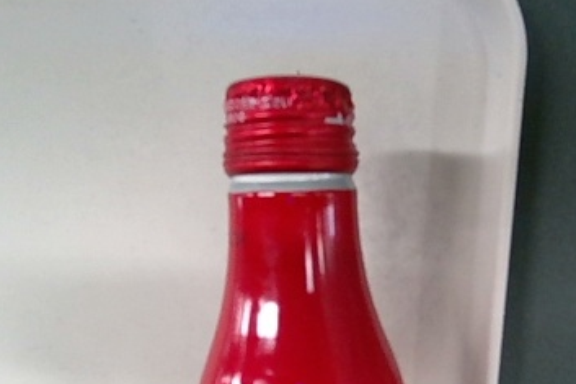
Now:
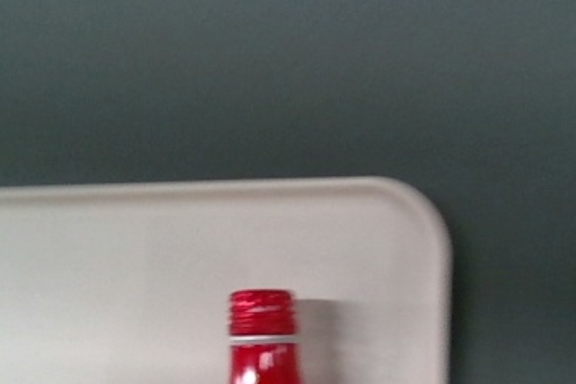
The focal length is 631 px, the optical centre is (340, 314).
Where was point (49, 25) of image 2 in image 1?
out of view
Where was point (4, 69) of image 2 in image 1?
out of view
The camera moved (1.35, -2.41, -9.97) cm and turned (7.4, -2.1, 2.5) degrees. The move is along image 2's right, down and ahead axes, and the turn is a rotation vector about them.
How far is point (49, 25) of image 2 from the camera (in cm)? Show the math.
Match in image 1: out of view, so can't triangulate
Estimated depth ≈ 34.3 cm
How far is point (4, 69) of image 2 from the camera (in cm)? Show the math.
Match in image 1: out of view, so can't triangulate
Estimated depth ≈ 34.8 cm
